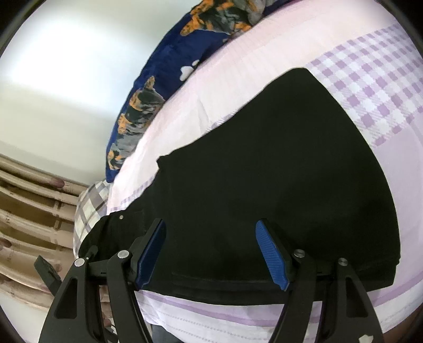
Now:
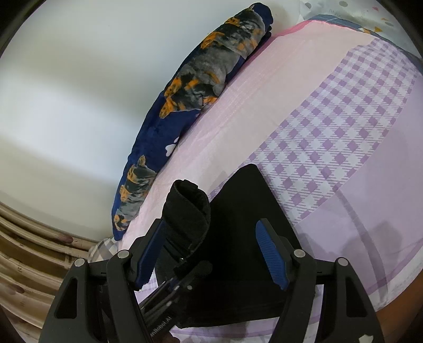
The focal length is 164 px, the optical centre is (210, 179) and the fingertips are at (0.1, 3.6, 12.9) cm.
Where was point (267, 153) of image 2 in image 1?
[321, 69]
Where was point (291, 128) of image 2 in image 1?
[349, 52]
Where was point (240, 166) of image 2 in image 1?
[288, 70]
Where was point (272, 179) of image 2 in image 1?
[332, 93]
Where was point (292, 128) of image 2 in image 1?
[350, 52]
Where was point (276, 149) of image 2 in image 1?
[334, 66]
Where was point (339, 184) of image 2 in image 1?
[412, 116]
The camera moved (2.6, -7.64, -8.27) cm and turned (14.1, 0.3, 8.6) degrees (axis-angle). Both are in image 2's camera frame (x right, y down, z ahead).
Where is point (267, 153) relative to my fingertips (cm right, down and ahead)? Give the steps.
Same point in image 1: (321, 69)
Lens distortion: too large to triangulate
Estimated depth ~ 24.1 cm
Right of the camera ~ 8.8 cm
Down from the camera ~ -4.1 cm
Offset = (right, down, depth) - fingertips = (8.8, -4.1, 24.1) - (0.1, 3.6, 12.9) = (8.7, -7.7, 11.2) cm
Between the fingers? no
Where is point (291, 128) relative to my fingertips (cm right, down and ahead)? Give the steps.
Same point in image 1: (349, 52)
Lens distortion: too large to triangulate
Estimated depth ~ 21.6 cm
Right of the camera ~ 12.2 cm
Down from the camera ~ -7.7 cm
Offset = (right, down, depth) - fingertips = (12.2, -7.7, 21.6) - (0.1, 3.6, 12.9) = (12.1, -11.3, 8.7) cm
Between the fingers? no
